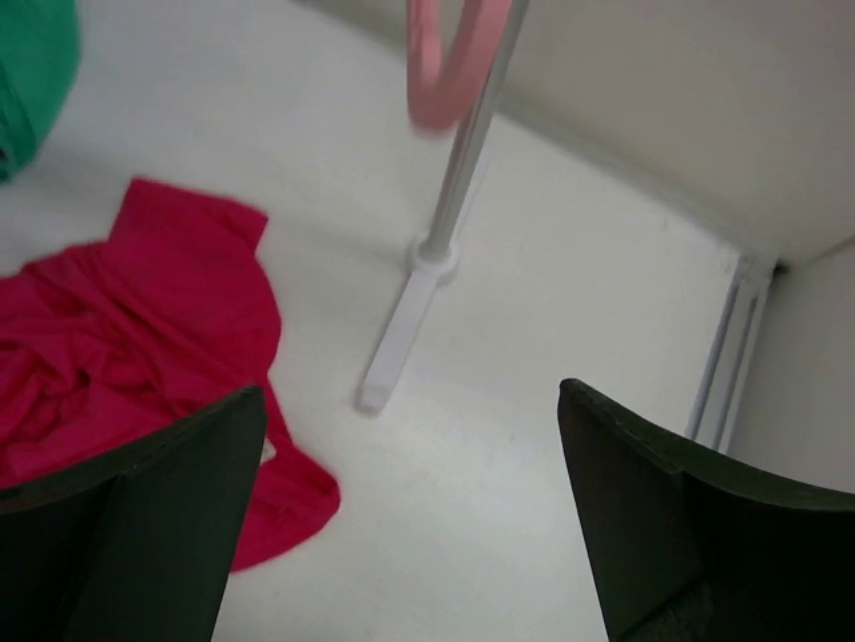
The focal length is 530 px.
To reach the red fabric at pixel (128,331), the hand has to go left.
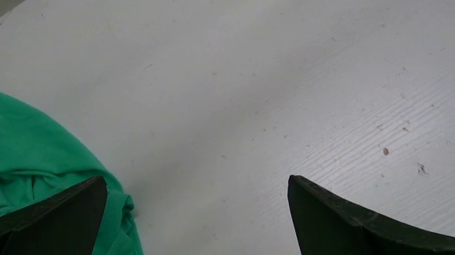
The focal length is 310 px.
To reach the green garment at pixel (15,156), the hand has to go left.
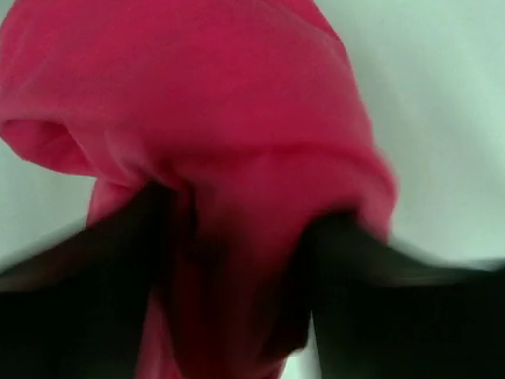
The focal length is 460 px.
To reach the red fabric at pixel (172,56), the hand has to go left.
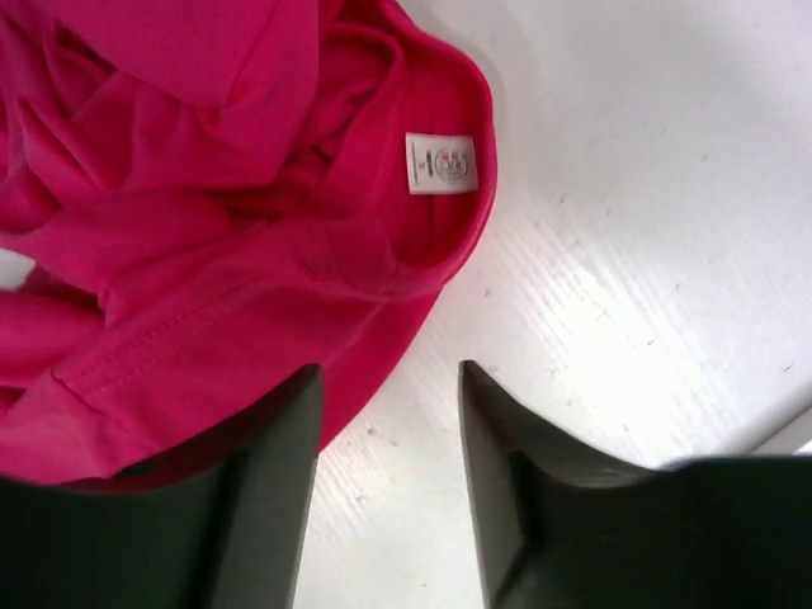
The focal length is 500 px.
To reach the red fabric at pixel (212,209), the hand has to go left.
